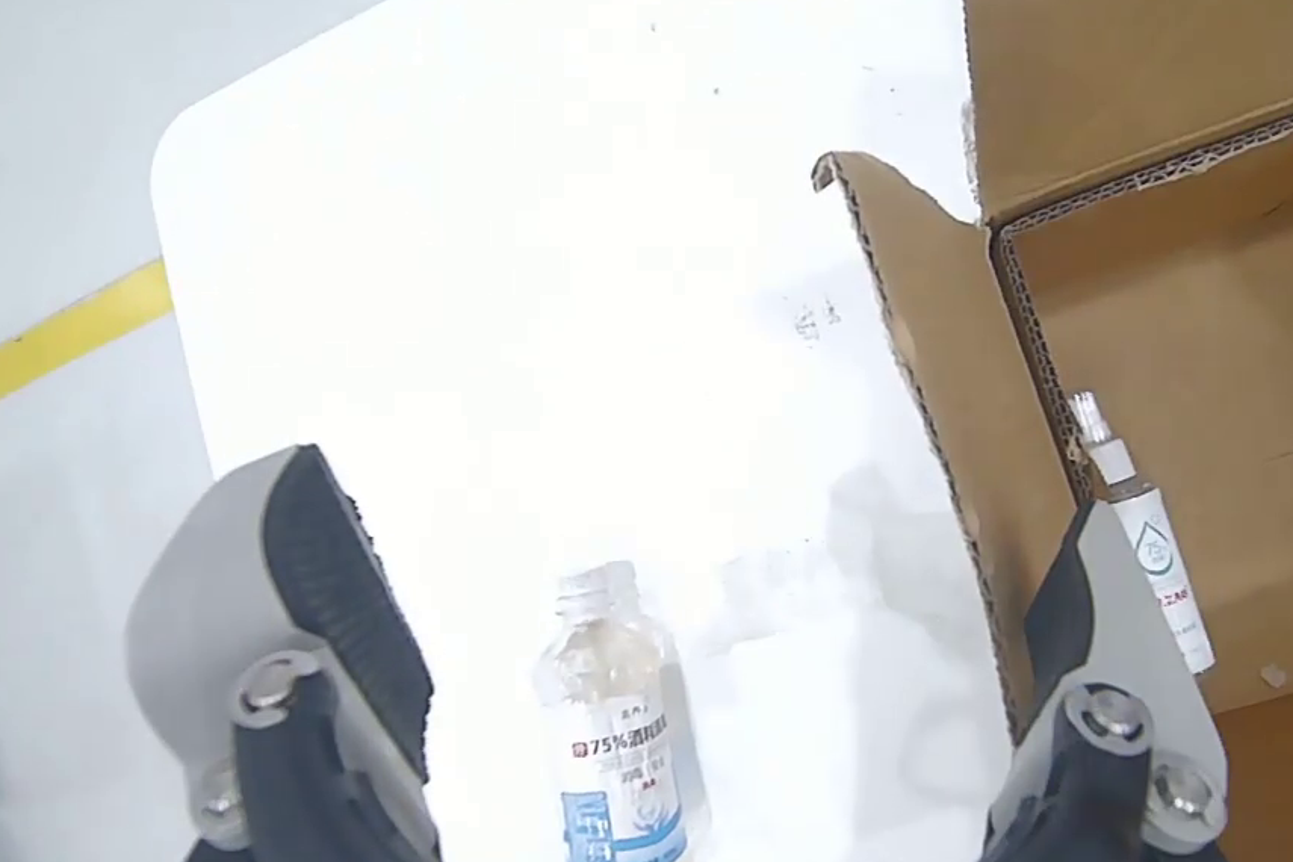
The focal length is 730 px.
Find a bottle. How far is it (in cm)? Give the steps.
Position in the image: (1153, 511)
Edges: (1079, 392), (1213, 656)
Apparent span = sqrt((1213 - 1079)^2 + (656 - 392)^2) = 296 px
Physical span ≈ 13.2 cm
Depth = focal length * physical span / apparent span = 730 * 13.2 / 296 = 32.6 cm
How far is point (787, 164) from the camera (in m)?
0.39
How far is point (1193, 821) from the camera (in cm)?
8.0
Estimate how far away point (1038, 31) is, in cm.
16.4
